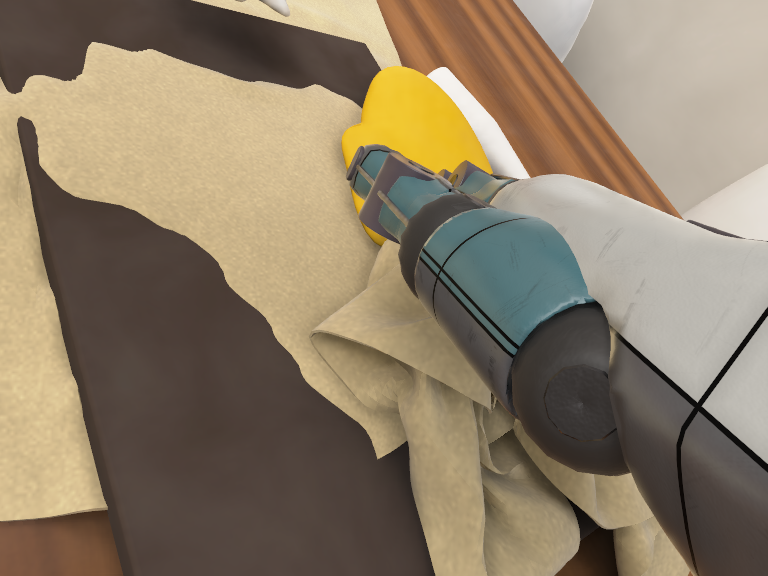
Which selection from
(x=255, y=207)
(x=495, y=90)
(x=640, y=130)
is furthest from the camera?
(x=640, y=130)

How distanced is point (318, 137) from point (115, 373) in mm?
183

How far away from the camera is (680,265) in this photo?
86 millimetres

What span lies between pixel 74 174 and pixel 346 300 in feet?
0.400

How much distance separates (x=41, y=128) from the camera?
22.7cm

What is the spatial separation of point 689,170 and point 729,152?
8.4 cm

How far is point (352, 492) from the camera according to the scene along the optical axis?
0.689 feet

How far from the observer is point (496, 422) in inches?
9.94

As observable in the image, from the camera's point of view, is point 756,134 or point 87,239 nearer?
point 87,239

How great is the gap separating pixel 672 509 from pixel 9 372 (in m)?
0.200

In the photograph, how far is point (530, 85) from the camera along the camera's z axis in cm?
62.6

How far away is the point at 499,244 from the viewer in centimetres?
11.7

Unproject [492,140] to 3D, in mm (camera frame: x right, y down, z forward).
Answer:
(81, -110, 425)

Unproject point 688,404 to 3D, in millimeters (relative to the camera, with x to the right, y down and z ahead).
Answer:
(39, 15, 74)

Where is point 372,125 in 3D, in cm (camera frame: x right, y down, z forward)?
(-0.7, -9.3, 32.7)

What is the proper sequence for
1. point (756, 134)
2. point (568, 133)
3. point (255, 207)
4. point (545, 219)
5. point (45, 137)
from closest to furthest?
point (545, 219)
point (45, 137)
point (255, 207)
point (568, 133)
point (756, 134)

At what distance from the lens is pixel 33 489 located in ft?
0.578

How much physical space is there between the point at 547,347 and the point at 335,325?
140mm

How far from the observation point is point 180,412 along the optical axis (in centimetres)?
19.3

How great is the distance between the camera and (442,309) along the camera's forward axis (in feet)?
0.409

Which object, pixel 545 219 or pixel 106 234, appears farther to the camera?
pixel 106 234

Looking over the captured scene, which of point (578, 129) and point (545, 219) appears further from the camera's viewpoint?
point (578, 129)

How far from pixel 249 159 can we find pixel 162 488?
164 mm
